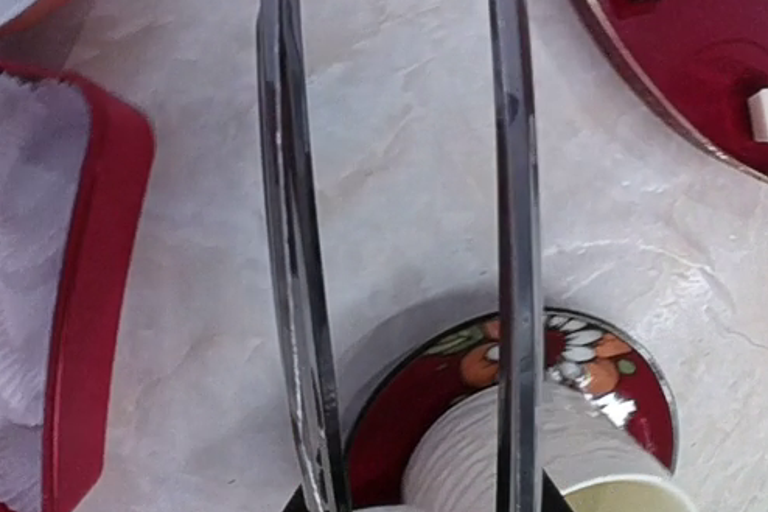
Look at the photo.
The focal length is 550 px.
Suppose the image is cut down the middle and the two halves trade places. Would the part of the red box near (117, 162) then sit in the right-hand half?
Yes.
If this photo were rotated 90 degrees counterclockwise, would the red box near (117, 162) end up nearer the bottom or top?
Bottom.
